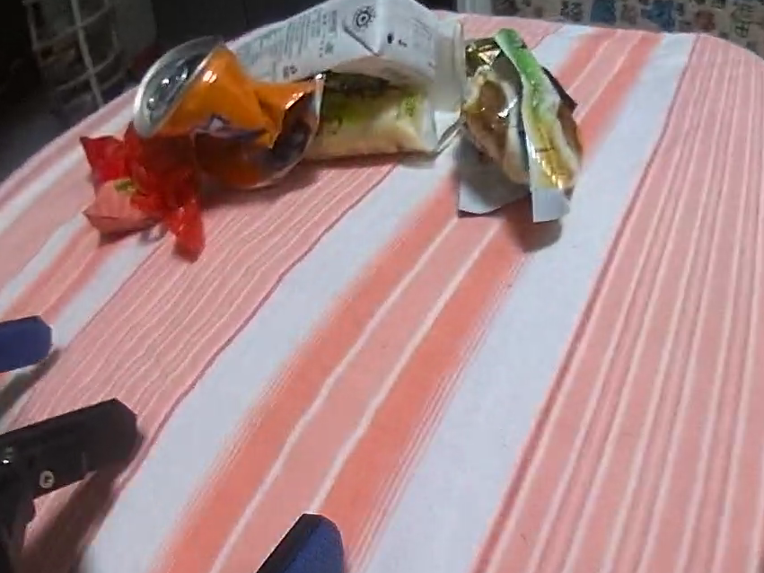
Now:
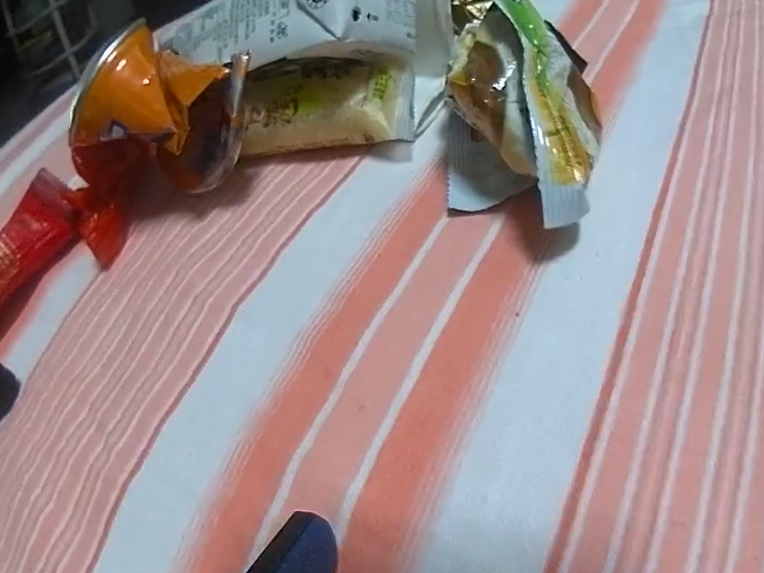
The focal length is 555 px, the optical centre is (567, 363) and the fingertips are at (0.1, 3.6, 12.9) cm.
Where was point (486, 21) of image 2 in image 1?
[494, 65]
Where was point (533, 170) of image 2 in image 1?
[526, 178]
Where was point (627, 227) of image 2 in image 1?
[600, 228]
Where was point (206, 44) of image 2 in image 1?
[263, 59]
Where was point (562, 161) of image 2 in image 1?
[548, 171]
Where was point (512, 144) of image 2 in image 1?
[511, 159]
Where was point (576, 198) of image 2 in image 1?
[559, 200]
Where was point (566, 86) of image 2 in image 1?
[555, 117]
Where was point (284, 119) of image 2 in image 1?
[330, 131]
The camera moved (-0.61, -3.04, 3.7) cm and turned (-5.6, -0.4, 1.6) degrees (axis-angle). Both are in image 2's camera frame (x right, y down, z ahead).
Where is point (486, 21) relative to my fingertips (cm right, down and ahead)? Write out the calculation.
Same point in image 1: (494, 65)
Lens distortion: too large to triangulate
Depth ≈ 15.6 cm
Right of the camera ≈ -2.7 cm
Down from the camera ≈ -11.3 cm
From the fingertips = (right, down, depth) − fingertips = (-2.7, -11.3, 15.6) − (0.1, 3.6, 12.9) = (-2.8, -14.9, 2.7) cm
Between the fingers? no
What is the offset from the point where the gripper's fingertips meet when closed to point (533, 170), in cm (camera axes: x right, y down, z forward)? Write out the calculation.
Same point in image 1: (526, 178)
Lens distortion: small
Without the rotation = (526, 178) rotated by (5.6, 0.4, -1.6) degrees = (522, 117)
Disparity in y = 117 − 170 = -53 px
Pixels from centre = 117 − 363 = -246 px
Depth = (focal length × move down − pixels from centre × move ahead) / disparity = (555 × (-3.04) − (-246) × 3.7) / (-53) = (-1687.2 − (-910.2)) / (-53) = -777 / (-53) = 14.7 cm
Right of the camera ≈ -0.9 cm
Down from the camera ≈ -5.4 cm
From the fingertips = (right, down, depth) − fingertips = (-0.9, -5.4, 14.7) − (0.1, 3.6, 12.9) = (-1.0, -9.0, 1.8) cm
Between the fingers? no
